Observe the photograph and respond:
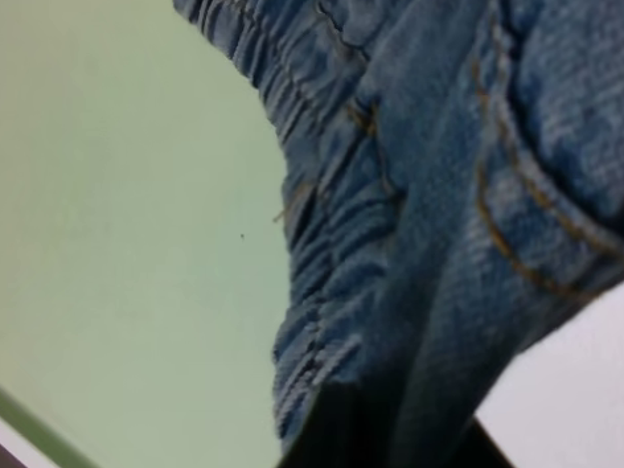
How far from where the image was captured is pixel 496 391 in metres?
0.293

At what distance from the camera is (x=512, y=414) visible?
29.2 centimetres

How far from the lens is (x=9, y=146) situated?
39.6 centimetres

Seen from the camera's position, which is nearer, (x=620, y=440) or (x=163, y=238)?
(x=620, y=440)

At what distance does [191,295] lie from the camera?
0.359 meters

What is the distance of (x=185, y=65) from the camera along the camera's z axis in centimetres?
32.3

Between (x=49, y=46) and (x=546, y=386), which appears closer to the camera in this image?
(x=546, y=386)

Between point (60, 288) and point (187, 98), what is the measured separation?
0.136m

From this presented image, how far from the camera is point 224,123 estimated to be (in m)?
0.321

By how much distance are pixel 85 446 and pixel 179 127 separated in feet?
0.635

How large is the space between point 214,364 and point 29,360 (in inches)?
5.12

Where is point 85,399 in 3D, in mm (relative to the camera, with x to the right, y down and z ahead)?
(-117, 86, 422)

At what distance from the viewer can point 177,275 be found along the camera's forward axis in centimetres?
36.0

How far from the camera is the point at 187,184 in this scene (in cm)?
34.1

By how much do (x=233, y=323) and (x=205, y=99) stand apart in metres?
0.097

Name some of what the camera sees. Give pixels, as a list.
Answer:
- elastic waistband [306,126]

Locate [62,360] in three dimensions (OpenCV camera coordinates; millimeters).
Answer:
(-128, 65, 423)

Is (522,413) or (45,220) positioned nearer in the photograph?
(522,413)
